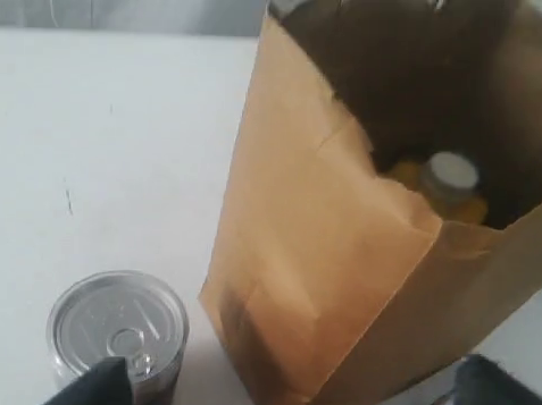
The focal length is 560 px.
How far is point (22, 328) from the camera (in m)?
0.418
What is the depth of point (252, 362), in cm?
39.7
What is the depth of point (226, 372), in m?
0.435
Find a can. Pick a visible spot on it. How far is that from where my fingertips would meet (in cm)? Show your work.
Where the fingertips would meet: pixel (294, 395), depth ≈ 12.0 cm
Can: pixel (119, 331), depth ≈ 30.9 cm
Ahead = object depth - fingertip depth = 30.9 - 12.0 = 18.9 cm
Right of the fingertips ≈ -9.4 cm
Down from the fingertips ≈ 1.5 cm
Straight-line distance = √(ahead² + right² + down²) = √(18.9² + (-9.4)² + 1.5²) = 21.2 cm
